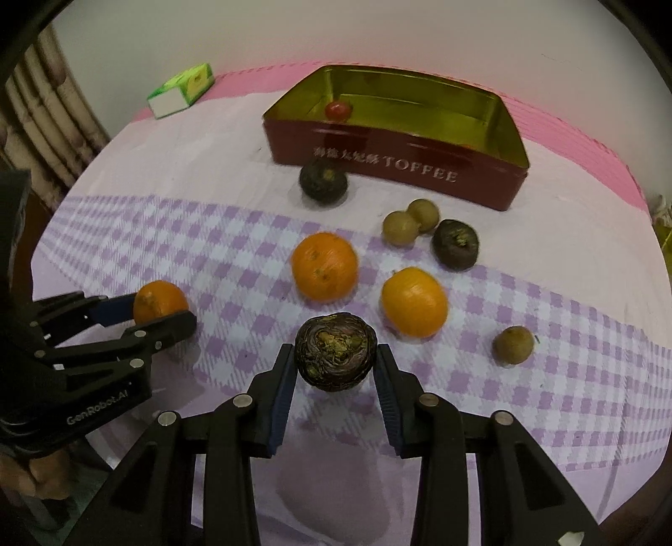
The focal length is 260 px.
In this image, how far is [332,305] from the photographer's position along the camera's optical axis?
164mm

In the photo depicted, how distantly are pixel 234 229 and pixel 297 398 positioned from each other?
14.0 cm

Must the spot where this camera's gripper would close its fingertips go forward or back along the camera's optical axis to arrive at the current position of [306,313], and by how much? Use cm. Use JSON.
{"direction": "forward", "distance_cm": 3.4}

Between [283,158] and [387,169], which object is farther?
[283,158]

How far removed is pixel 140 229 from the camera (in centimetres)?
21.6

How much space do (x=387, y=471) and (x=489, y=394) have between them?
0.254 feet

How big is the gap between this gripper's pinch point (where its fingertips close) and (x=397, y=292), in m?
0.046

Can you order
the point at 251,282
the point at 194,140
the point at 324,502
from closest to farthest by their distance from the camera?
the point at 324,502
the point at 251,282
the point at 194,140

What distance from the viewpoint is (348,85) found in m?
0.275

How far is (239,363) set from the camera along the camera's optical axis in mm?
153

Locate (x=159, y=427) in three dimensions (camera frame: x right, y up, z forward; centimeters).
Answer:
(-5.4, -4.4, 5.8)

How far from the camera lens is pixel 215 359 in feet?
0.507

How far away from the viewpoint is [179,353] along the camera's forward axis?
0.157 meters

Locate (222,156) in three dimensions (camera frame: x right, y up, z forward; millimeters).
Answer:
(-127, 148, 250)

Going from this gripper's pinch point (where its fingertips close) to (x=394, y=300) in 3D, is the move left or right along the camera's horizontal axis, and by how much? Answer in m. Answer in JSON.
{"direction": "right", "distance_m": 0.031}

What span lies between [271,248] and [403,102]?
0.893 feet

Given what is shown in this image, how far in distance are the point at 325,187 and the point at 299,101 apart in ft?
0.501

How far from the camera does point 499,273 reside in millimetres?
162

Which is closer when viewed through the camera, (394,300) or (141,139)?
(394,300)

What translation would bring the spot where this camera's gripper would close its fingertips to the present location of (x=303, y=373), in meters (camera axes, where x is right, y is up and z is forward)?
(-0.015, -0.004, -0.017)

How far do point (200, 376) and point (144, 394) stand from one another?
0.067 m

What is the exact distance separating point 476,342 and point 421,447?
0.340 ft

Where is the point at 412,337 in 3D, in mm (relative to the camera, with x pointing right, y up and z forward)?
(45, -30, 140)

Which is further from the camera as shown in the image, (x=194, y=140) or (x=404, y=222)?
(x=194, y=140)

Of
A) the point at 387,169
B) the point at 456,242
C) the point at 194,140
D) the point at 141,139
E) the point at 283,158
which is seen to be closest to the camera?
the point at 456,242

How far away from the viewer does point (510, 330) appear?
129 mm

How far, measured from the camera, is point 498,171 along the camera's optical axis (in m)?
0.155
